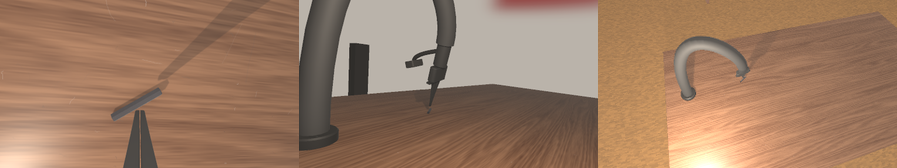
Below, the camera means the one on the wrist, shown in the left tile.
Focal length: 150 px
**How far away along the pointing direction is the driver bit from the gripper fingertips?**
1.3 centimetres

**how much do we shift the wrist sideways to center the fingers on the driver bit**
left: 0.3 centimetres

